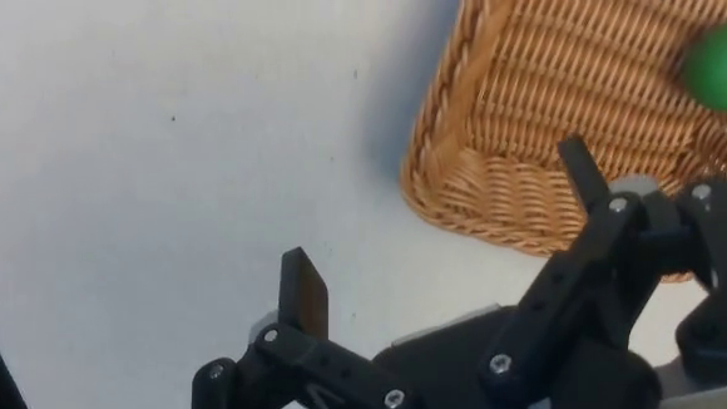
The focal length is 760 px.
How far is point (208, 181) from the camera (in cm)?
49.1
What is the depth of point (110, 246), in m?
0.530
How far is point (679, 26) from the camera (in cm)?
40.0
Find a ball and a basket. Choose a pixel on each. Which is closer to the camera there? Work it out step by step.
Ball: pixel (716, 60), depth ≈ 38.1 cm
Basket: pixel (538, 126), depth ≈ 43.9 cm
Depths: 38.1 < 43.9
Answer: ball
